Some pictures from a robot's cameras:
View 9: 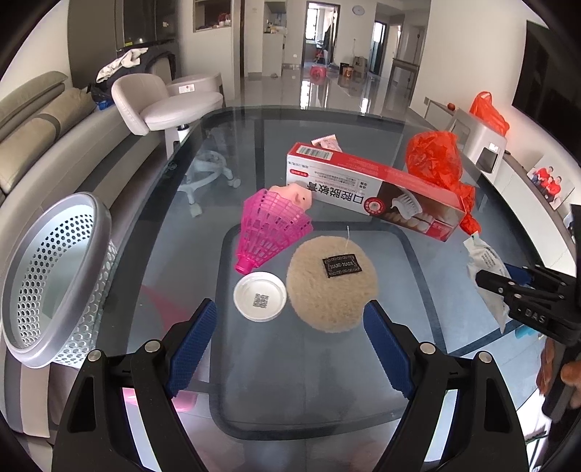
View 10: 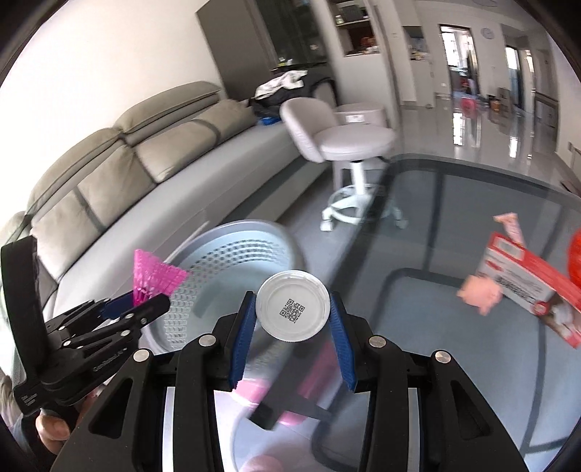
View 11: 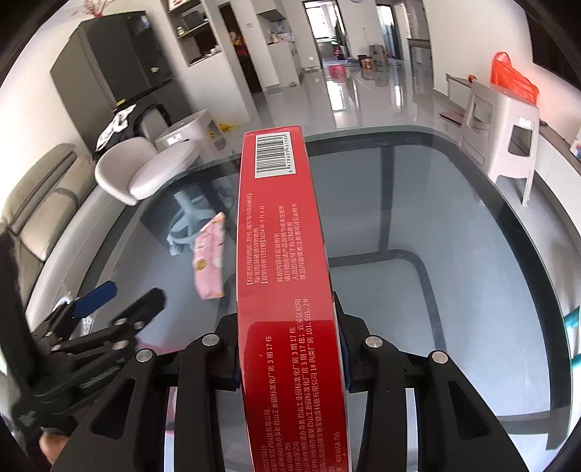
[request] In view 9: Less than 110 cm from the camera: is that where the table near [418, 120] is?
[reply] nope
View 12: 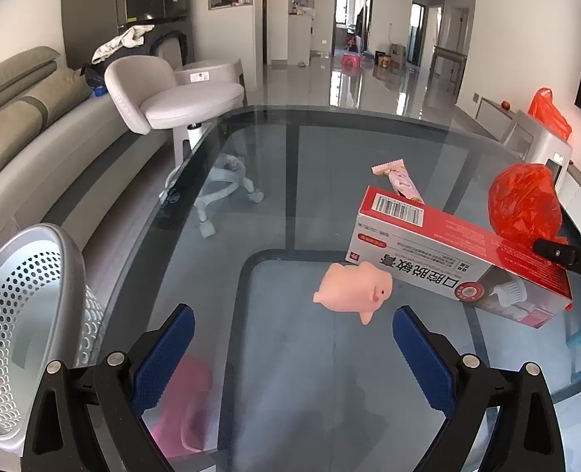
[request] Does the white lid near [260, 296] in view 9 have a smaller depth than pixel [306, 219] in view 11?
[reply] nope
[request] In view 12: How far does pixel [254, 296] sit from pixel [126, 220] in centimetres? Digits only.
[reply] 89.4
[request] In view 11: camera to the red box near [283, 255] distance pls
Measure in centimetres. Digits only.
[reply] 8.9
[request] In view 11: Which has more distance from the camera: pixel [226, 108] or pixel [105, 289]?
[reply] pixel [226, 108]
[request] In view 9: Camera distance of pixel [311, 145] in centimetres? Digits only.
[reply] 23.7
